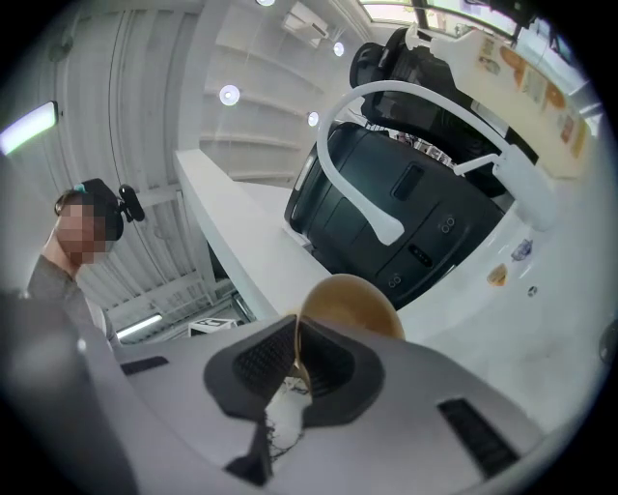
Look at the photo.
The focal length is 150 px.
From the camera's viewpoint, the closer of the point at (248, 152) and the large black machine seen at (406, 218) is the large black machine seen at (406, 218).
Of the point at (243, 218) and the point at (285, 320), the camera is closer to the point at (285, 320).
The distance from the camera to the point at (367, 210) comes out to 15.3 centimetres.
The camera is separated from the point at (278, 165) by 473.1 centimetres.
